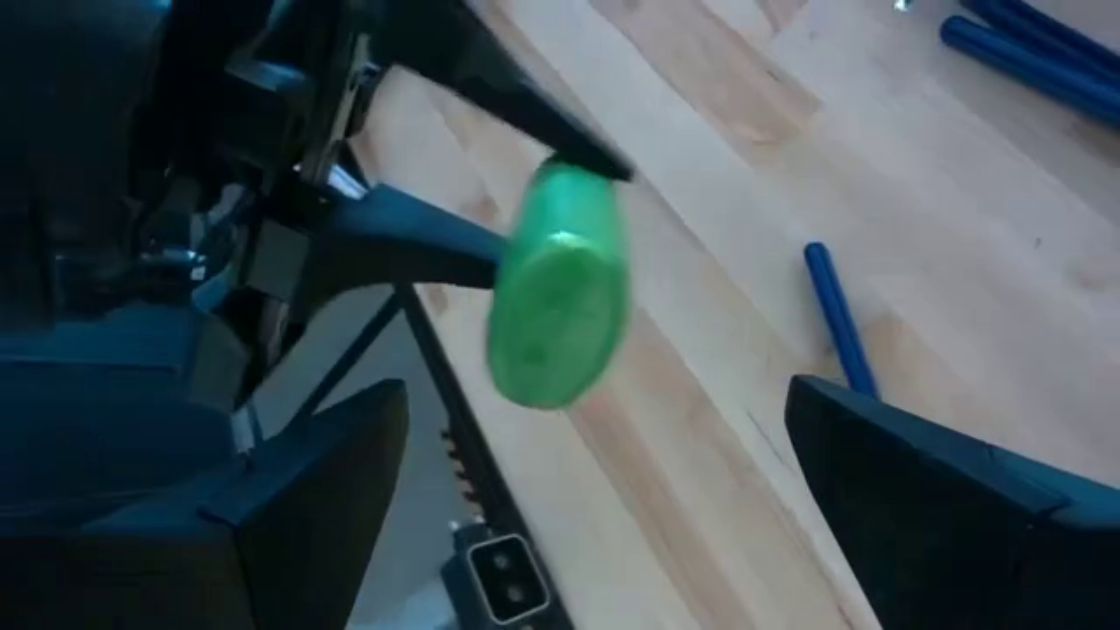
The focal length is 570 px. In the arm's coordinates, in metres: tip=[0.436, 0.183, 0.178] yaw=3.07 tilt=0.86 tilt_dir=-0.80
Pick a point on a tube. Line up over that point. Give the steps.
Tube: pixel (559, 287)
Spot straight below the gripper: (860, 414)
Error right in the picture ≈ -0.004 m
Error up in the picture ≈ 0.023 m
Picture right, in the arm's axes = (cos(yaw), sin(yaw)) = (cos(3.07), sin(3.07)) = (-0.997, 0.072)
Picture up, in the arm's axes = (-sin(yaw), cos(yaw)) = (-0.072, -0.997)
Move = error right × picture right + error up × picture up = -0.004 × (-0.997, 0.072) + 0.023 × (-0.072, -0.997) = (0.002, -0.023) m
Goal = tip + move = (0.436, 0.183) + (0.002, -0.023) = (0.438, 0.160) m
Length of the move = √(0.002² + (-0.023)²) = 0.023 m
Lined up before the move (within 0.02 m)? 0.023 ≥ 0.02, so no
